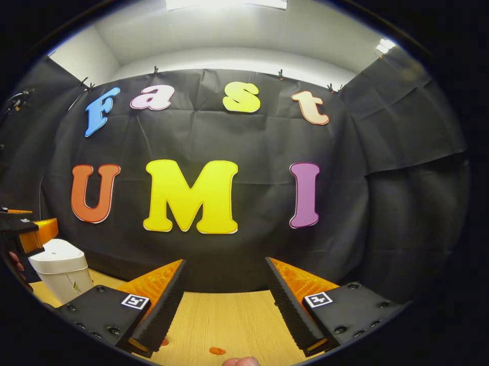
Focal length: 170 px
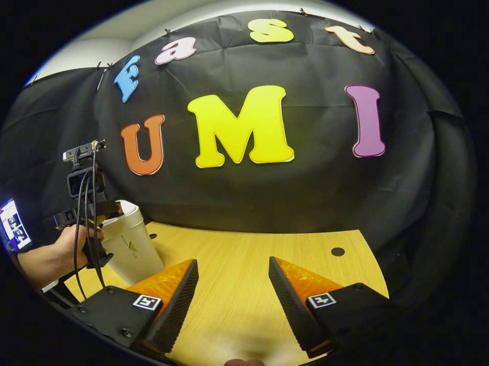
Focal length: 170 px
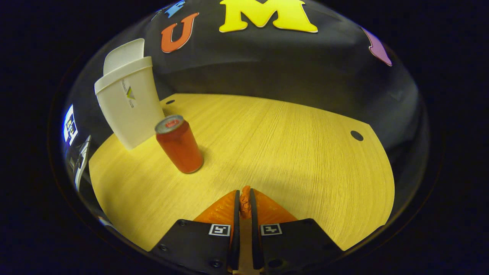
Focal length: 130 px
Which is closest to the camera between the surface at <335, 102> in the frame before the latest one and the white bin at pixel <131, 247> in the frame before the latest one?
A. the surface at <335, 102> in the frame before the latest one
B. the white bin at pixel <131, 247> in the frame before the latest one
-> B
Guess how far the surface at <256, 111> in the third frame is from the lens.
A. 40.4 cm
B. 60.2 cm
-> A
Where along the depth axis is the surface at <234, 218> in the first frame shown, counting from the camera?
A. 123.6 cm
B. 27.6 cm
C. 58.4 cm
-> C
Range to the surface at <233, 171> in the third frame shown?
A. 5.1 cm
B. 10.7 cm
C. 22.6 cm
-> C
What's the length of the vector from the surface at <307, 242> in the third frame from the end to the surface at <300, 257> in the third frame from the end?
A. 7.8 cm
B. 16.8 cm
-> A
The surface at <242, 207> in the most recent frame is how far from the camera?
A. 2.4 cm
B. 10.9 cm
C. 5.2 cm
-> B
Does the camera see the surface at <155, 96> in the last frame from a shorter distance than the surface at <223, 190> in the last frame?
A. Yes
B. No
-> B
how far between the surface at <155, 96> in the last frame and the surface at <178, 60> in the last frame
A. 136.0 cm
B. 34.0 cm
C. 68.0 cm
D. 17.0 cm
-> B
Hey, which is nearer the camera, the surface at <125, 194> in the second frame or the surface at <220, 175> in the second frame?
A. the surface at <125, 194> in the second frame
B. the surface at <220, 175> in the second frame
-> B
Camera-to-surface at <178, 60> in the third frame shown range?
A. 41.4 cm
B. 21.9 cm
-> A
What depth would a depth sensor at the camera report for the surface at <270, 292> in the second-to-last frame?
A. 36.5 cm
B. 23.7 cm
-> A
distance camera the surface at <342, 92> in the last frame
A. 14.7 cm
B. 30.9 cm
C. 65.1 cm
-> B
